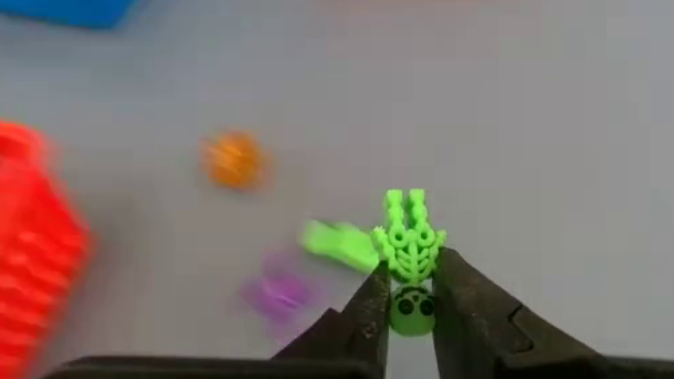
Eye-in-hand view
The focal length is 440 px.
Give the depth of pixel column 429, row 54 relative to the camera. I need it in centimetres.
About 22.2 centimetres.
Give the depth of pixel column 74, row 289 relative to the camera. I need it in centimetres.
About 16.9 centimetres.
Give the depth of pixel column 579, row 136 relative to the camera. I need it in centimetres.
About 19.5 centimetres.
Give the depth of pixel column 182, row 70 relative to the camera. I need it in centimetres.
About 22.2 centimetres.
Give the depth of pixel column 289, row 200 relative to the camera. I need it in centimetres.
About 18.5 centimetres.
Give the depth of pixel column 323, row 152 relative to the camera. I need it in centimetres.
About 19.6 centimetres.
